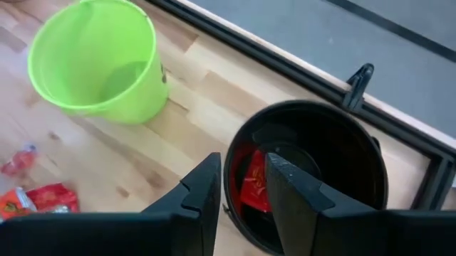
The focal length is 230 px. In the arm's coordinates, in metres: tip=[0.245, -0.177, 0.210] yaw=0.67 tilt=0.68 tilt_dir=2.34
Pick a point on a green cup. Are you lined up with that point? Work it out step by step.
Green cup: at (97, 73)
Where the gripper would land, going straight down: (248, 188)
Error right in the picture ≈ -0.227 m
Error up in the picture ≈ 0.172 m
Picture right, in the arm's axes = (cos(yaw), sin(yaw)) = (cos(0.67), sin(0.67)) = (0.784, 0.621)
Picture up, in the arm's axes = (-sin(yaw), cos(yaw)) = (-0.621, 0.784)
Move = error right * picture right + error up * picture up = -0.227 * (0.784, 0.621) + 0.172 * (-0.621, 0.784) = (-0.285, -0.006) m
Target = tip + move = (0.245, -0.177) + (-0.285, -0.006) = (-0.040, -0.183) m
Length of the move = sqrt((-0.285)^2 + (-0.006)^2) = 0.285 m
Lined up (within 0.02 m)? 0.285 >= 0.02, so no
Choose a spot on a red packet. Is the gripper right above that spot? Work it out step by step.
Red packet: at (53, 195)
Where the gripper would land, going straight down: (248, 188)
Error right in the picture ≈ -0.271 m
Error up in the picture ≈ -0.009 m
Picture right, in the arm's axes = (cos(yaw), sin(yaw)) = (cos(0.67), sin(0.67)) = (0.784, 0.621)
Picture up, in the arm's axes = (-sin(yaw), cos(yaw)) = (-0.621, 0.784)
Move = error right * picture right + error up * picture up = -0.271 * (0.784, 0.621) + (-0.009) * (-0.621, 0.784) = (-0.207, -0.175) m
Target = tip + move = (0.245, -0.177) + (-0.207, -0.175) = (0.038, -0.352) m
Length of the move = sqrt((-0.207)^2 + (-0.175)^2) = 0.271 m
Lined up (within 0.02 m)? 0.271 >= 0.02, so no
